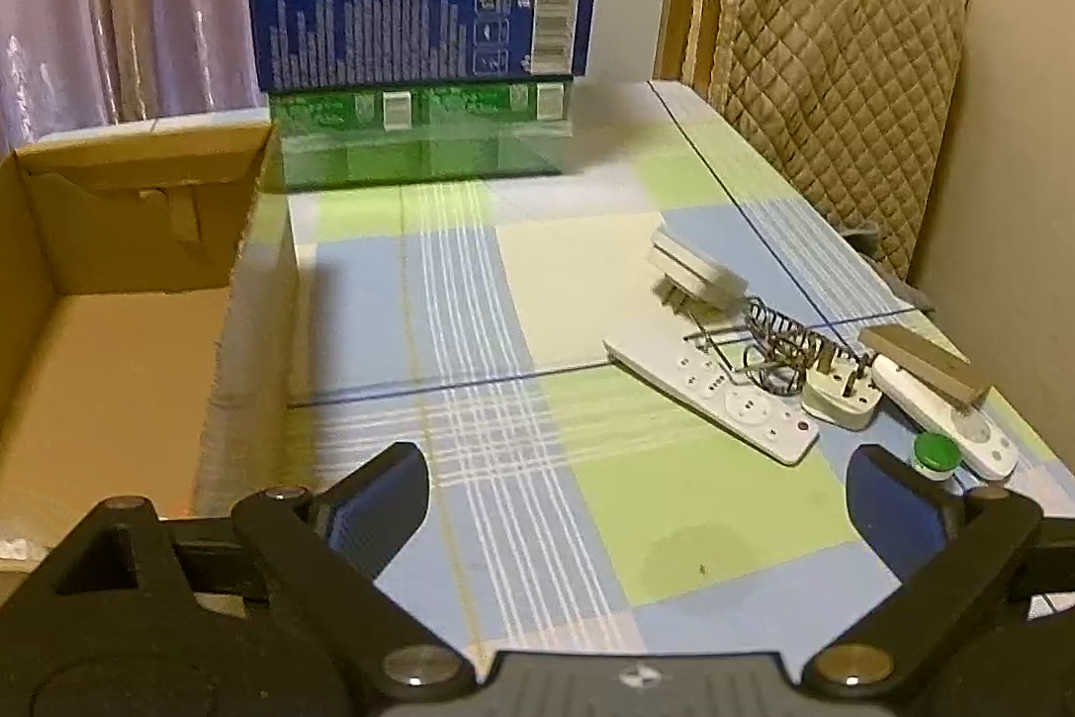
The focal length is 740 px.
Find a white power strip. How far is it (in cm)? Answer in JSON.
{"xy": [681, 371], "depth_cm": 46.1}
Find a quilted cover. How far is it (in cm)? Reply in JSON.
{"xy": [835, 58], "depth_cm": 89.4}
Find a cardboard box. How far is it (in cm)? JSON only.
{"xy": [318, 32], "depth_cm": 52.3}
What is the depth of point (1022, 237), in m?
0.990
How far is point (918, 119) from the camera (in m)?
0.986
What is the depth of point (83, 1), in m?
1.164
